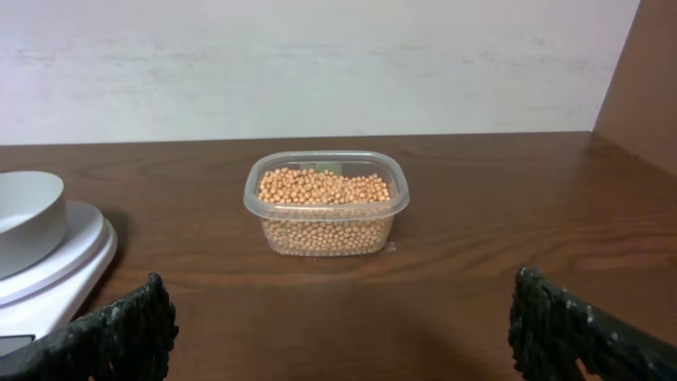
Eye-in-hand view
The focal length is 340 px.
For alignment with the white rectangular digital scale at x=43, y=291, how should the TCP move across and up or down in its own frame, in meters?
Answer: 0.241 left, 0.122 down
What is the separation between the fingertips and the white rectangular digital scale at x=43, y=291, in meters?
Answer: 0.307
